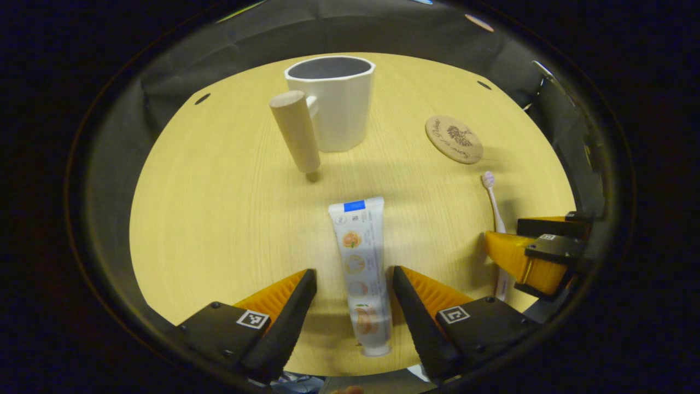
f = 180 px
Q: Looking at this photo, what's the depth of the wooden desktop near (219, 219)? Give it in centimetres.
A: 17.5
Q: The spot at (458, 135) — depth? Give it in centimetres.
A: 20.9
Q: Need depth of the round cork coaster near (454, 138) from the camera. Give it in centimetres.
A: 20.7
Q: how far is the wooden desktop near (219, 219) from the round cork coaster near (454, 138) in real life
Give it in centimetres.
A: 34.4
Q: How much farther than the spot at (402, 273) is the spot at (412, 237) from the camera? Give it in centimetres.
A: 3.9
